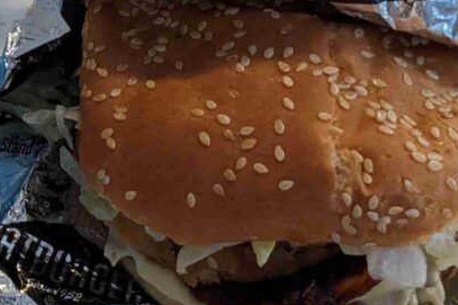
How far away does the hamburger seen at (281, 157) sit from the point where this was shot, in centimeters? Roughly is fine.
36
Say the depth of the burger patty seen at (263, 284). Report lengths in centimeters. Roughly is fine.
38
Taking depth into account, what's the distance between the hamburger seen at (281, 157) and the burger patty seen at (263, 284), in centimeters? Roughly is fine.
4
